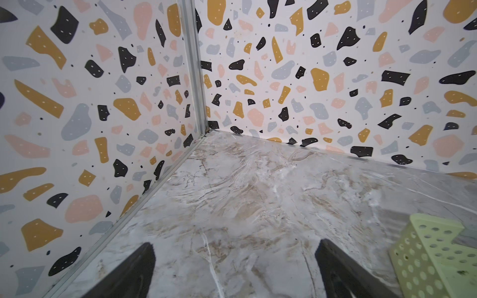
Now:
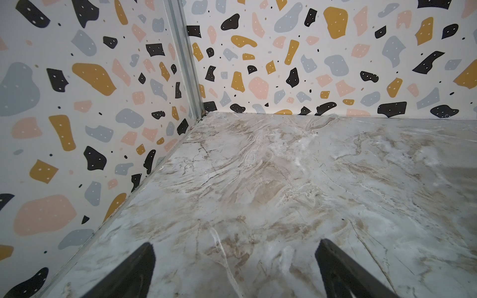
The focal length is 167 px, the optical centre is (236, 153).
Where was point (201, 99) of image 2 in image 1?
[206, 118]
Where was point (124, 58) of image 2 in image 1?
[149, 90]
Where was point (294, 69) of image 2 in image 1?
[285, 108]
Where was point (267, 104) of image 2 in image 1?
[261, 131]
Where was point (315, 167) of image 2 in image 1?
[287, 195]
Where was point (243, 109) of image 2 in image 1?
[241, 131]
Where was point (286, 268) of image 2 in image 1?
[249, 268]
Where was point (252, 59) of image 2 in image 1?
[252, 94]
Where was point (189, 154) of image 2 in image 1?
[192, 170]
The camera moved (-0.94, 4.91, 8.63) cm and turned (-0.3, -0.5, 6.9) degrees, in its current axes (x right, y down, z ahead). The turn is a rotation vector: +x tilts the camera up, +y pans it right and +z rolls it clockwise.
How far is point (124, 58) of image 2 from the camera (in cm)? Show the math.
Same point in image 1: (149, 90)
Lens distortion: small, but non-square pixels can throw off triangulation
Estimated depth ≈ 30.5 cm
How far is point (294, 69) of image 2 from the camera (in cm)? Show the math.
Same point in image 1: (285, 108)
Lens distortion: small, but non-square pixels can throw off triangulation
Estimated depth ≈ 42.7 cm
